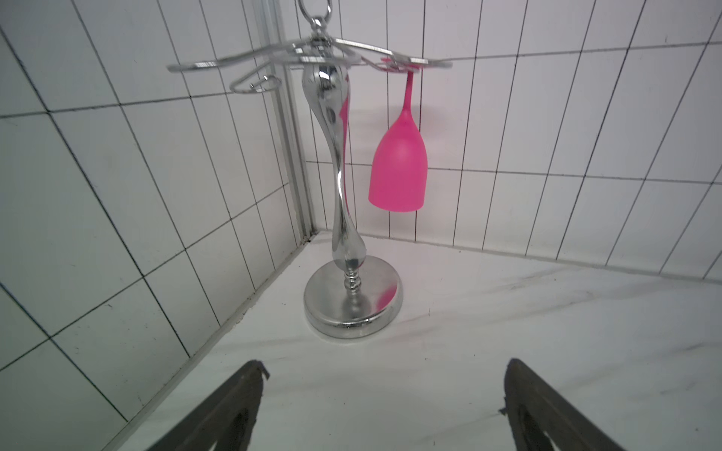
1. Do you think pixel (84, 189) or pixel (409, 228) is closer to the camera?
pixel (84, 189)
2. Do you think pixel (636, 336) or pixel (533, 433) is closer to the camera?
pixel (533, 433)
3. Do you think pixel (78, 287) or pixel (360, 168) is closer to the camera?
pixel (78, 287)
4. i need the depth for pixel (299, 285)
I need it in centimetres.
41.1
